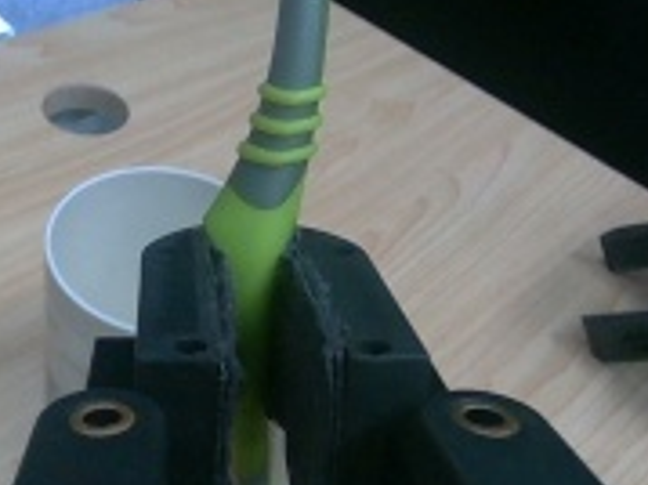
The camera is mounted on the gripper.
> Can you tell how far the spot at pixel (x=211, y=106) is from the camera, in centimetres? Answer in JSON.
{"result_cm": 47}
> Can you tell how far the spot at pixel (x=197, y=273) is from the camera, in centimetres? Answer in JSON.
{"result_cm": 10}
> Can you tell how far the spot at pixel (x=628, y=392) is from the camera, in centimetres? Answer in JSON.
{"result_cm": 40}
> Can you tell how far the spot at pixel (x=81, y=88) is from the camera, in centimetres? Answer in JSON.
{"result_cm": 45}
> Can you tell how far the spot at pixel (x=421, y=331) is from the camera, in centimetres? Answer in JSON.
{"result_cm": 39}
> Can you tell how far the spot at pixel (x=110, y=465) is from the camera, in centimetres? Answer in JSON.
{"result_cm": 6}
